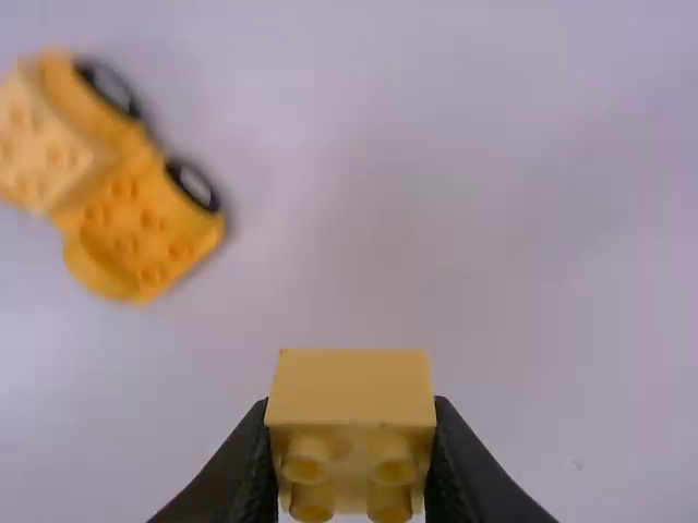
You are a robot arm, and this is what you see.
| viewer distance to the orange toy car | 6 inches |
